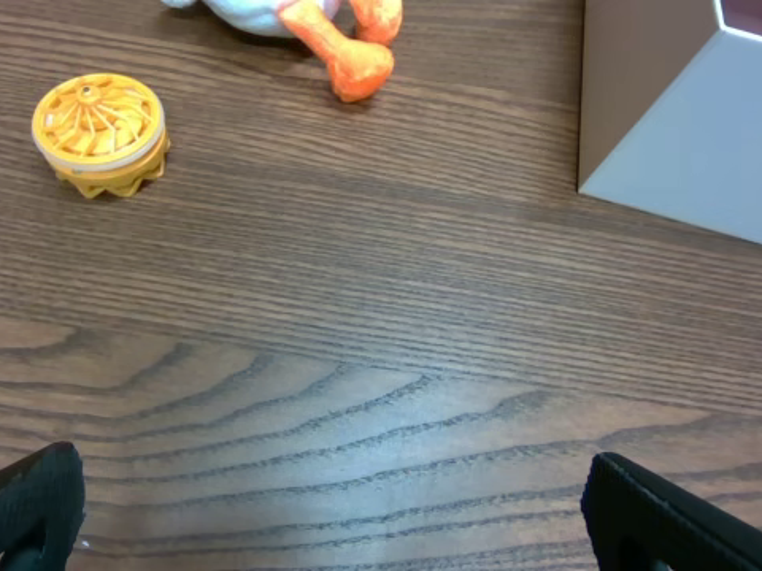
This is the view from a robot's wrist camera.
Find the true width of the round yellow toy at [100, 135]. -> 5.0 cm
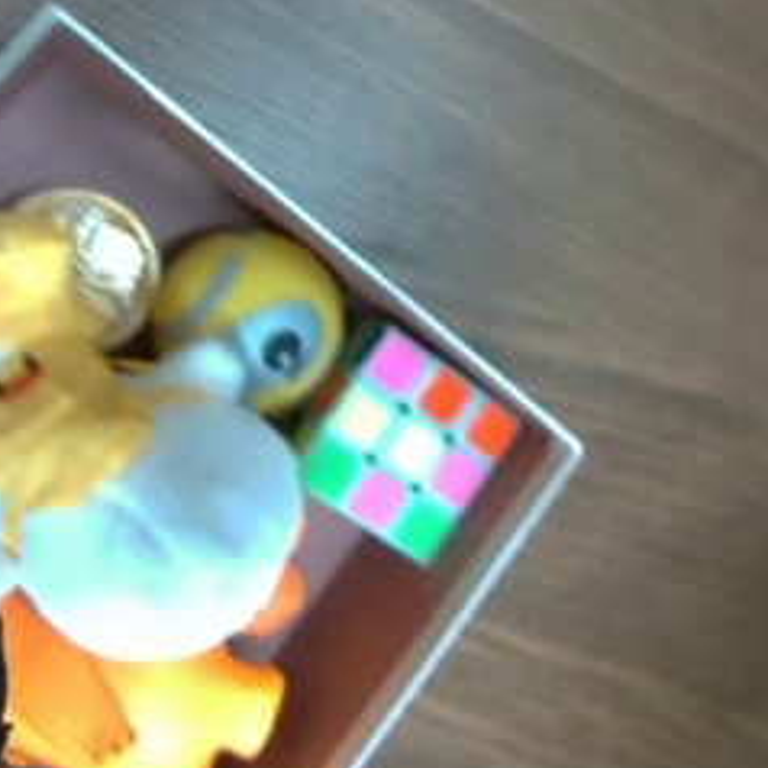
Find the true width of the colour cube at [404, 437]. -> 6.0 cm
